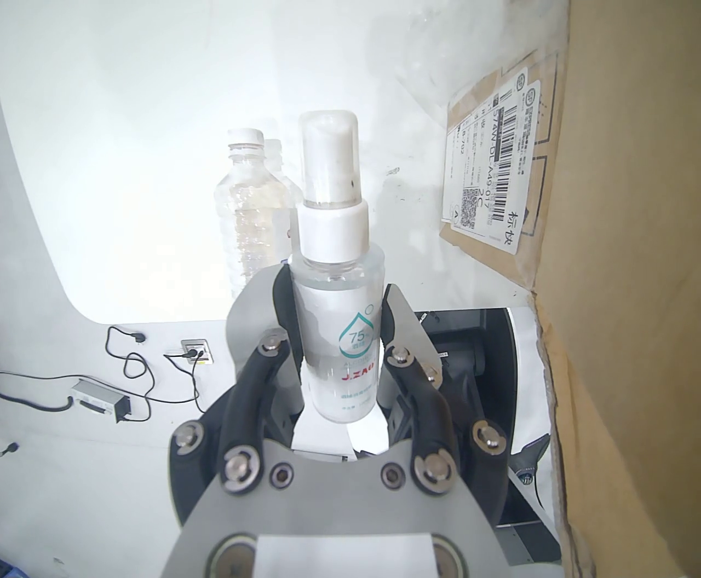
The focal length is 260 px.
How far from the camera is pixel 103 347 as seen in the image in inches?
43.43

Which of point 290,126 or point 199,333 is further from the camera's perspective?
point 199,333

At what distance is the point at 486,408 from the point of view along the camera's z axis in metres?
0.679

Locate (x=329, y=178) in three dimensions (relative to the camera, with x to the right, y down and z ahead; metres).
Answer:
(-0.004, -0.038, 0.088)

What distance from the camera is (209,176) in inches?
9.83

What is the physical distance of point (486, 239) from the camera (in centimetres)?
15.9

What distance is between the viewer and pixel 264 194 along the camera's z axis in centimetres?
23.3

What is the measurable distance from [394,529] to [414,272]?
9.88 inches

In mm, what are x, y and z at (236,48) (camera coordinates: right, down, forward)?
(-85, -198, 200)

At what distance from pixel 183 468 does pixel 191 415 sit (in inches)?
54.93

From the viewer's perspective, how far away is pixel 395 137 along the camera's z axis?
0.753 ft

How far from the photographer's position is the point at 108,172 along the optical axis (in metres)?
0.248

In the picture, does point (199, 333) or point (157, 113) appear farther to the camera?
point (199, 333)

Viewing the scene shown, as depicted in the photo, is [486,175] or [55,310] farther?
[55,310]

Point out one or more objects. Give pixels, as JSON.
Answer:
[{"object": "clear water bottle", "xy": [248, 219]}, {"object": "clear spray bottle", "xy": [331, 231]}]

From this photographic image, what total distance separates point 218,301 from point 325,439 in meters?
1.124

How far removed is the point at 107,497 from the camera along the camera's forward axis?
4.614 ft

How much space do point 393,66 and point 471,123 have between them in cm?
8.9
